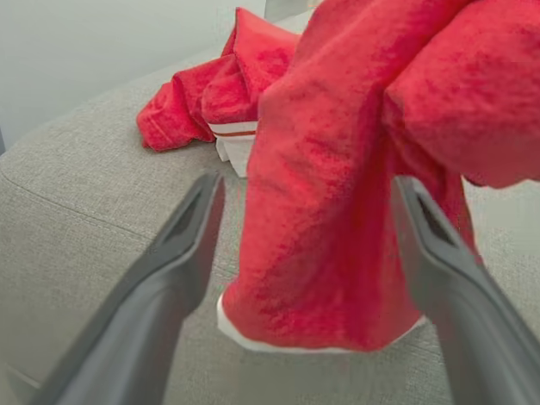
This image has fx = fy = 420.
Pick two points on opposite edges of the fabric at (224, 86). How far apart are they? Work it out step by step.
Physical span: about 14.4 cm
Edges: (163, 150), (282, 28)
Span in the image = sqrt((282 - 163)^2 + (150 - 28)^2) = 170 px
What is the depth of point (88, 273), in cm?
31.4
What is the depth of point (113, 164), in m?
0.352
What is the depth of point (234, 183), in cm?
34.7
